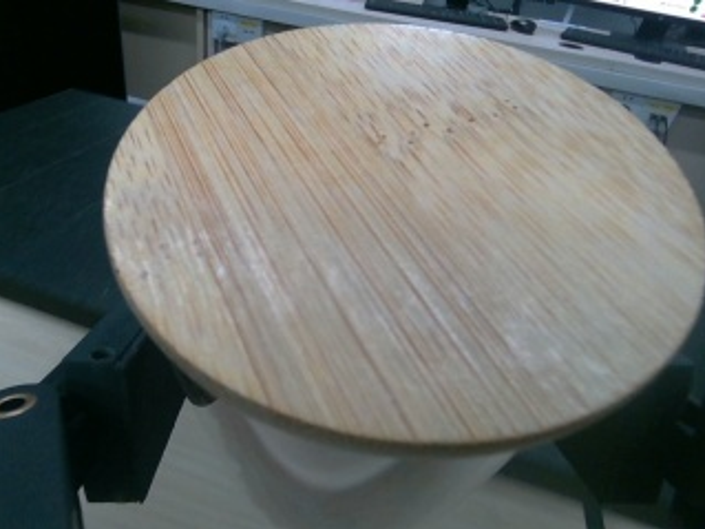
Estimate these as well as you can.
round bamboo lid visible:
YES
